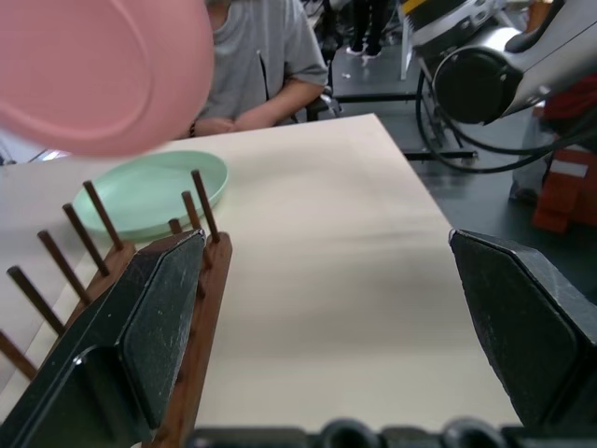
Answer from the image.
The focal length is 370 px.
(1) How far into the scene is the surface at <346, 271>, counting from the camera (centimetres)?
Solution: about 34.1 centimetres
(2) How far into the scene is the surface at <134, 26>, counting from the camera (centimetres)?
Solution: about 23.4 centimetres
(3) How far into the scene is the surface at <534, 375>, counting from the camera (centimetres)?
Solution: about 7.0 centimetres
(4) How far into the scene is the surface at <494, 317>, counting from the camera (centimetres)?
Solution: about 8.3 centimetres
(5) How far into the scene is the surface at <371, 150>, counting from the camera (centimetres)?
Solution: about 54.9 centimetres
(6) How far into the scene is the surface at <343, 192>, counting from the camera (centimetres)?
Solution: about 45.6 centimetres
